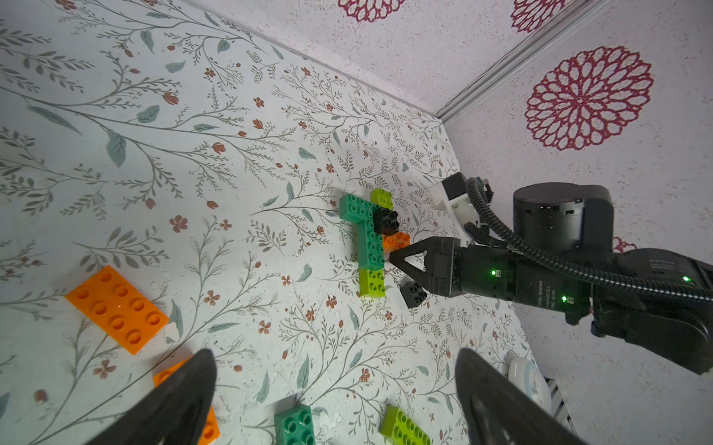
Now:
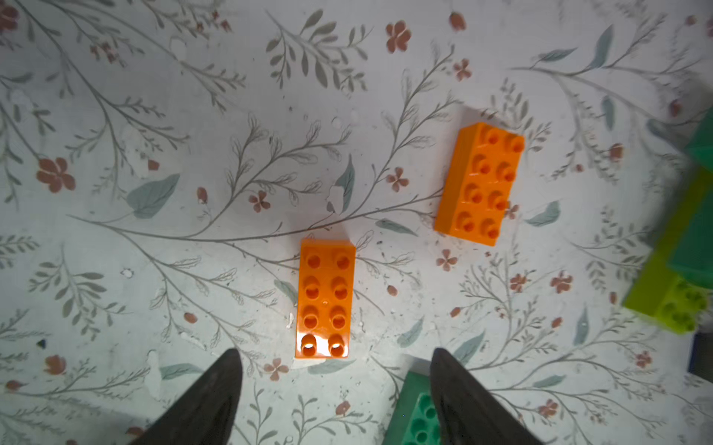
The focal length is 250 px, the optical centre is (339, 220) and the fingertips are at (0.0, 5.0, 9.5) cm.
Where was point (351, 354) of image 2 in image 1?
[227, 435]
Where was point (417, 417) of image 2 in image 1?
[289, 439]
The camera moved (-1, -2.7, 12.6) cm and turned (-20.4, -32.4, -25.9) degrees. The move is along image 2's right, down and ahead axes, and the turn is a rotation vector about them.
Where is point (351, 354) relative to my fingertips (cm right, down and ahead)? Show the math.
Match in image 1: (227, 435)
Lens distortion: small
Without the rotation = (227, 435) rotated by (20.4, 32.4, 25.9) degrees = (335, 276)
Shift in y = 276 - 354 = -78 px
Pixels from centre = 276 - 220 = 56 px
Depth = (focal length · move down - pixels from centre · move ahead) / shift = (250 · (-2.7) - 56 · 12.6) / (-78) = (-675 - 705.6) / (-78) = -1380.6 / (-78) = 17.7 cm
Right of the camera ≈ 0.9 cm
Down from the camera ≈ 8.9 cm
From the fingertips = (right, down, depth) - fingertips = (0.9, 8.9, 17.7) - (0.0, 5.0, 9.5) = (0.9, 3.9, 8.2) cm
If I closed now, would that point be between the fingertips? no
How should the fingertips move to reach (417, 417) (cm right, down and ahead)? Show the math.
Match in image 1: (289, 439)
Lens distortion: small
Without the rotation = (289, 439) rotated by (20.4, 32.4, 25.9) degrees = (371, 308)
Shift in y = 308 - 417 = -109 px
Pixels from centre = 308 - 220 = 88 px
Depth = (focal length · move down - pixels from centre · move ahead) / shift = (250 · (-2.7) - 88 · 12.6) / (-109) = (-675 - 1108.8) / (-109) = -1783.8 / (-109) = 16.4 cm
Right of the camera ≈ 5.2 cm
Down from the camera ≈ 12.2 cm
From the fingertips = (right, down, depth) - fingertips = (5.2, 12.2, 16.4) - (0.0, 5.0, 9.5) = (5.2, 7.2, 6.9) cm
If I closed now, would that point be between the fingertips? no
